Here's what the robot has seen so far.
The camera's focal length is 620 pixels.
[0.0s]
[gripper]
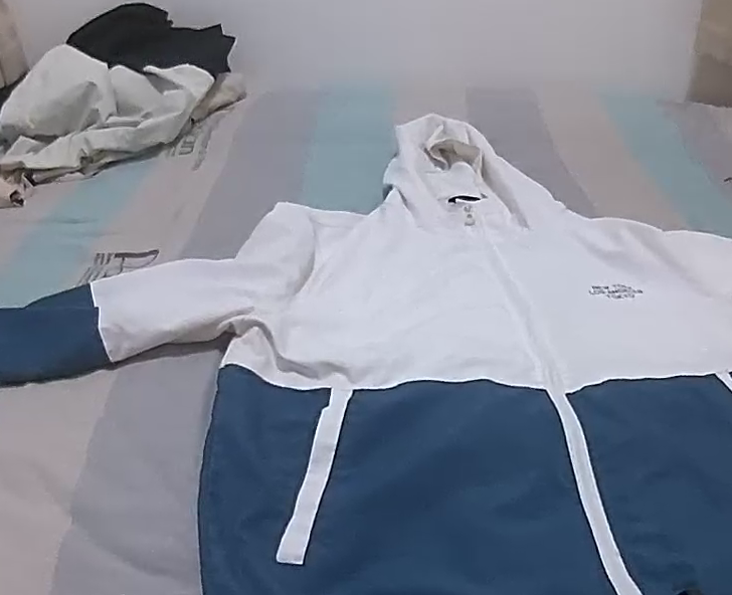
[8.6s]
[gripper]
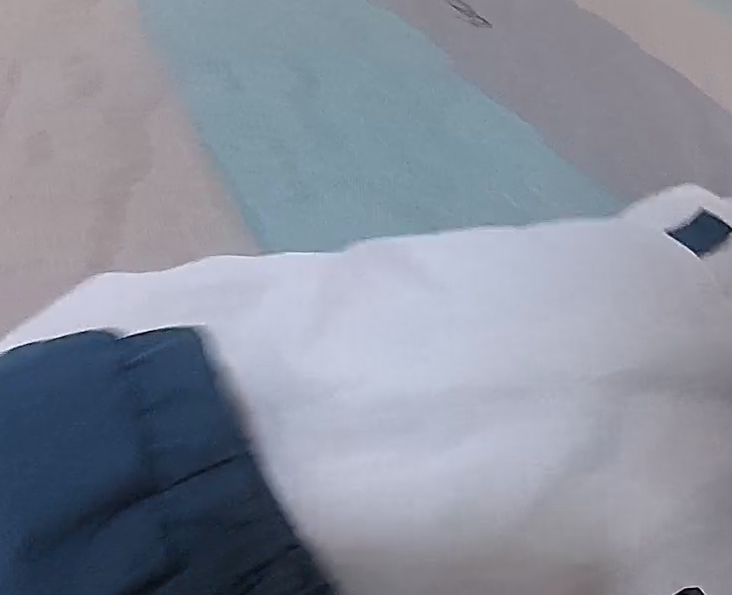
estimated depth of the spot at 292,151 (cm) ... 25.0
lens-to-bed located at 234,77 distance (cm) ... 29.2
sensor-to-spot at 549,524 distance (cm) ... 13.2
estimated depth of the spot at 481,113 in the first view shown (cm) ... 120.8
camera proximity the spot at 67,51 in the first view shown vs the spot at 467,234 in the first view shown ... spot at 467,234 in the first view shown
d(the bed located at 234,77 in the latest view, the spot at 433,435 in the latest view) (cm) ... 22.0
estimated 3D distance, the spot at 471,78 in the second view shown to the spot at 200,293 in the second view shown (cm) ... 19.4
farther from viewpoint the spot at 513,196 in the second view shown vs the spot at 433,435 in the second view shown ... spot at 513,196 in the second view shown
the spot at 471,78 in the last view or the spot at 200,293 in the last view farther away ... spot at 471,78 in the last view
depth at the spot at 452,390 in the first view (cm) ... 50.3
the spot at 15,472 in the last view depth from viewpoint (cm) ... 10.8
